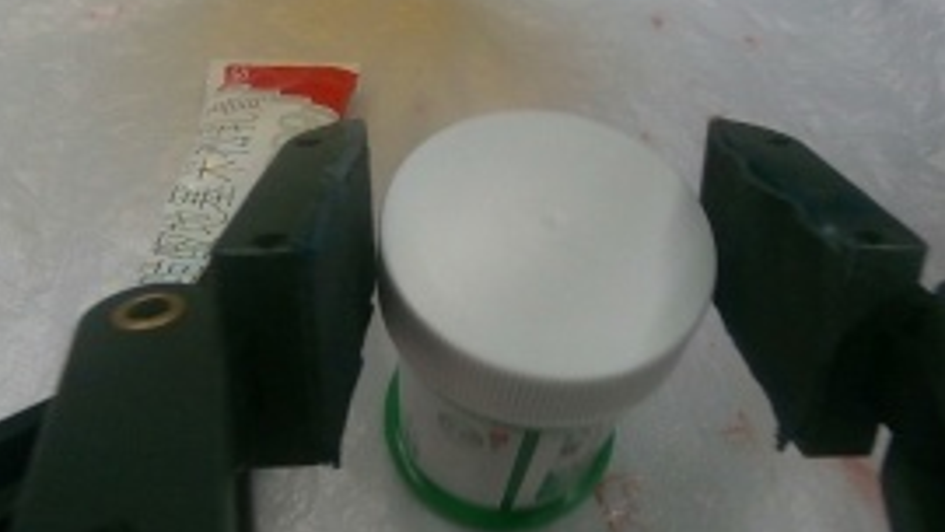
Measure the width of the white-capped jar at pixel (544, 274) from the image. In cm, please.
3.2 centimetres.
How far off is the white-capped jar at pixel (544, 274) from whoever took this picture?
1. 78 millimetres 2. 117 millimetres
1. 78 millimetres
